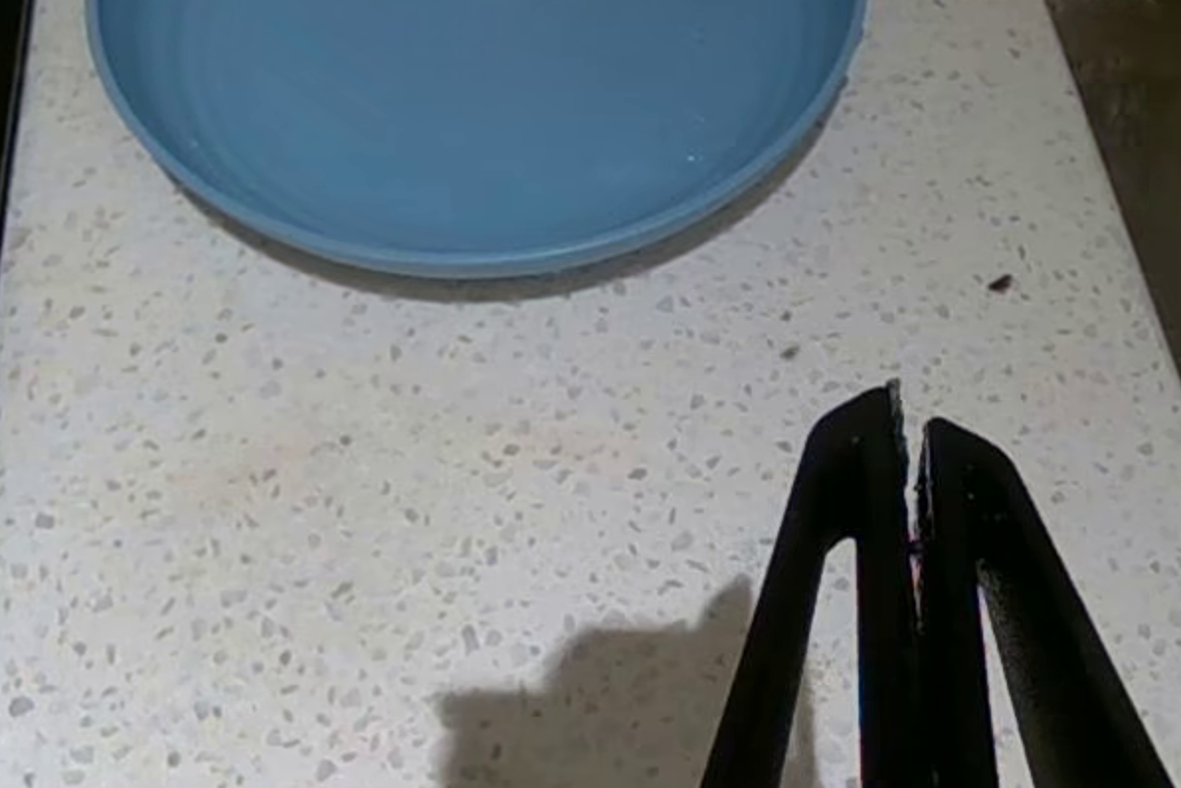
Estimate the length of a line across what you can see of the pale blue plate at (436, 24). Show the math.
Real span: about 19.7 cm
Edge pixels: (88, 24), (863, 24)
Apparent span = 863 - 88 = 775 px
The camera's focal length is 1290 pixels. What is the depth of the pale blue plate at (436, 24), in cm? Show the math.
Depth = focal length * real span / apparent span = 1290 * 19.7 / 775 = 32.8 cm
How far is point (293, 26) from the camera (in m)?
0.353
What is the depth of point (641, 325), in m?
0.324
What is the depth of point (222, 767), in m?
0.269
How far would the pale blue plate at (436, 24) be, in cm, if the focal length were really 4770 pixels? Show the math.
Depth = focal length * real span / apparent span = 4770 * 19.7 / 775 = 121.3 cm
